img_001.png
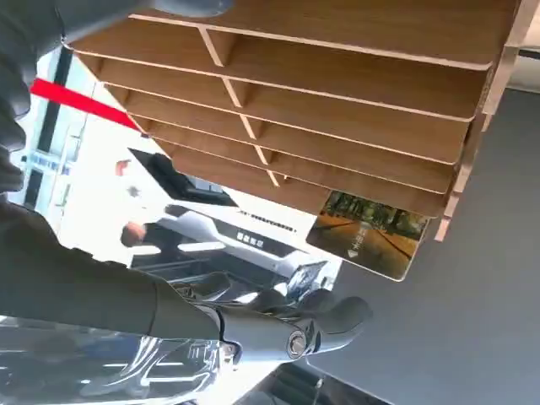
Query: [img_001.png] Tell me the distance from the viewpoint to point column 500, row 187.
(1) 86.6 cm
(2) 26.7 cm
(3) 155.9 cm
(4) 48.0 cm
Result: 2
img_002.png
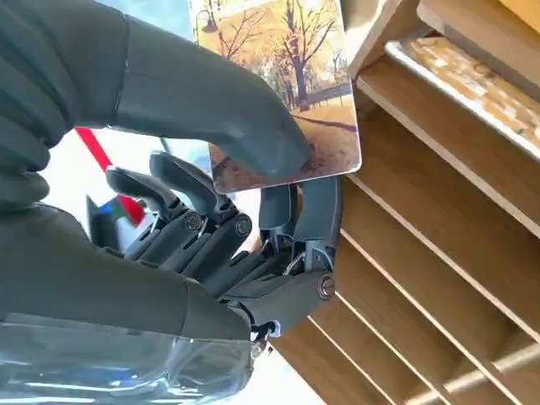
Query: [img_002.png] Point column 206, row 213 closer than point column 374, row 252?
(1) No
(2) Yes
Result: 1
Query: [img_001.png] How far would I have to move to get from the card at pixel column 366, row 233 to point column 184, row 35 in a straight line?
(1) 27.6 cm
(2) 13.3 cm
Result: 2
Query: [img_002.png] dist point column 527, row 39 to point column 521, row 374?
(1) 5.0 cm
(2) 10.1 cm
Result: 2
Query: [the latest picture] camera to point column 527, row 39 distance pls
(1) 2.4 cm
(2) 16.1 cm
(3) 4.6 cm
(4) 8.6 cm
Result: 4
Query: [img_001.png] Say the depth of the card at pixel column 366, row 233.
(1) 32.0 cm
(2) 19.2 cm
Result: 2
